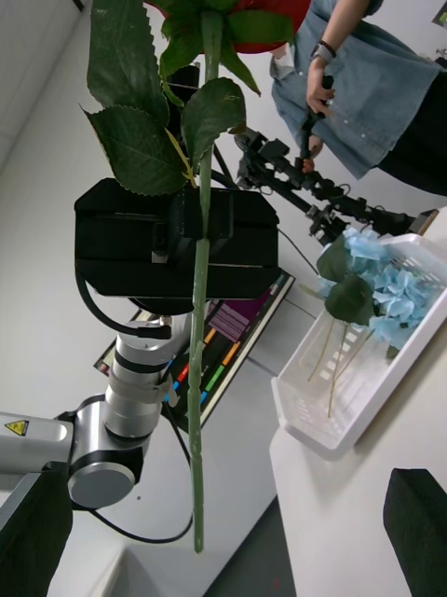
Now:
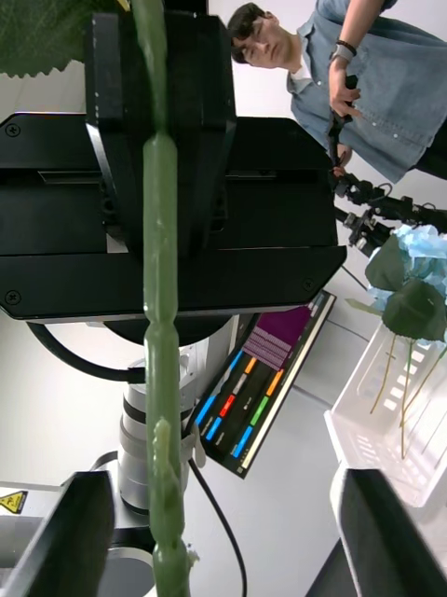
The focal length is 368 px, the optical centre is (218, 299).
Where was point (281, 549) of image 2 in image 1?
[223, 503]
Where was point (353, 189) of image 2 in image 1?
[317, 186]
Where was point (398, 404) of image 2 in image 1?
[331, 375]
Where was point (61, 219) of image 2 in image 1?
[129, 243]
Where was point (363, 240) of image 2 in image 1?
[321, 231]
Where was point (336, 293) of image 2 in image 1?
[296, 275]
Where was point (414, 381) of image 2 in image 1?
[346, 357]
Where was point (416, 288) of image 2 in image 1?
[353, 282]
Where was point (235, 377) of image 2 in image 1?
hidden
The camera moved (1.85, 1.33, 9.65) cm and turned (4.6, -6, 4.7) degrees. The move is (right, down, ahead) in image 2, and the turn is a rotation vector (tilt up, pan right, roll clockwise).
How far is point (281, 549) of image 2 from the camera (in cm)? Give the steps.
In image 1: (223, 503)
Lens distortion: small
With the camera's turn undone = (223, 503) rotated by (-4.6, 6, -4.7) degrees = (282, 543)
Disparity in y = 543 - 549 = -6 px, too small to triangulate
Estimated depth ≈ 232.0 cm
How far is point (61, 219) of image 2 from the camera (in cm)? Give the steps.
In image 1: (129, 243)
Lens distortion: small
With the camera's turn undone = (129, 243) rotated by (-4.6, 6, -4.7) degrees = (167, 279)
Disparity in x = 167 - 61 = 106 px
Pixels from centre = 167 - 218 = -51 px
Depth = (focal length * move right - pixels from centre * move ahead) / disparity = (368 * 1.85 - (-51) * 9.65) / 106 = (680.8 - (-492.15)) / 106 = 1172.95 / 106 = 11.1 cm
